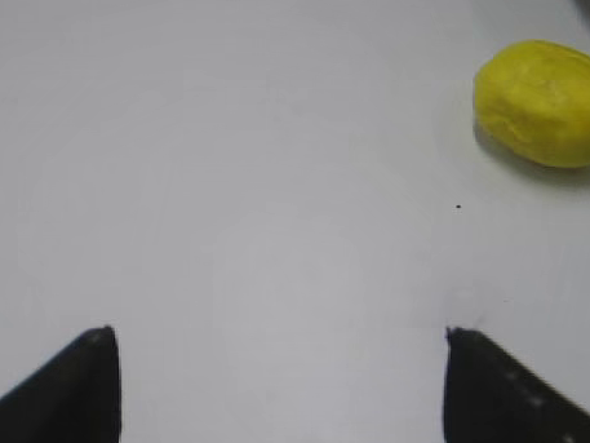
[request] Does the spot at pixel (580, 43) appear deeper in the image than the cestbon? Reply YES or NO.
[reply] not found
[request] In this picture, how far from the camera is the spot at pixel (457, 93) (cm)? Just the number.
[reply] 40.4
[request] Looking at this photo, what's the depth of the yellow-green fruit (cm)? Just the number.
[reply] 33.7
